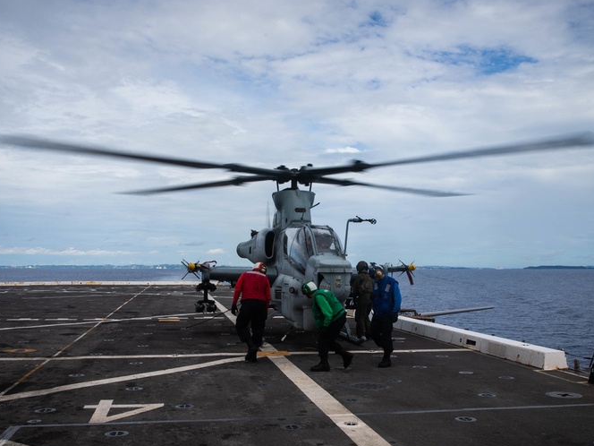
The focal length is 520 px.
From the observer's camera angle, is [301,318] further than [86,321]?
No

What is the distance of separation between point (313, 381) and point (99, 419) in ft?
12.9

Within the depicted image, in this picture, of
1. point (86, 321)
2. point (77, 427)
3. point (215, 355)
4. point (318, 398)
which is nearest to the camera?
point (77, 427)

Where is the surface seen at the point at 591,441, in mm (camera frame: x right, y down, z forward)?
(3572, 2656, 6078)

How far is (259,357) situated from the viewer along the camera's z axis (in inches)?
471

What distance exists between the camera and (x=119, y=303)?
2783 centimetres

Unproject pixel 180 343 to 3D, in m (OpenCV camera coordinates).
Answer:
(-3.15, 3.27, 13.88)

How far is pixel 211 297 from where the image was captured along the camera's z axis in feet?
104

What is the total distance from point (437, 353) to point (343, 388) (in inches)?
179

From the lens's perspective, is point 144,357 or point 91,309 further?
point 91,309

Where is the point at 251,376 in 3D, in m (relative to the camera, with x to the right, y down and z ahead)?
(-0.87, 2.98, 9.87)

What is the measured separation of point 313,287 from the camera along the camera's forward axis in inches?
444

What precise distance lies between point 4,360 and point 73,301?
18.6 metres

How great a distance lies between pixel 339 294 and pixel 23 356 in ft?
24.1

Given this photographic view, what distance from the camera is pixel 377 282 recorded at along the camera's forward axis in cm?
1161

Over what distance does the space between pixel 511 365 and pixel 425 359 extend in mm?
1843

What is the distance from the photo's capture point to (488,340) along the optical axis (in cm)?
1261

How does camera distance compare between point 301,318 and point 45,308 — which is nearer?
point 301,318

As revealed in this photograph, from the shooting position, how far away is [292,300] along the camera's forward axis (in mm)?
13103

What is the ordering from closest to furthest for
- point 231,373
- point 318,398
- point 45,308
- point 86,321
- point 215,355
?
point 318,398, point 231,373, point 215,355, point 86,321, point 45,308

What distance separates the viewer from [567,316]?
61.9 meters

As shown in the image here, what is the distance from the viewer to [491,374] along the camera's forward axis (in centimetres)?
1008

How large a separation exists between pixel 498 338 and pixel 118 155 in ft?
32.5
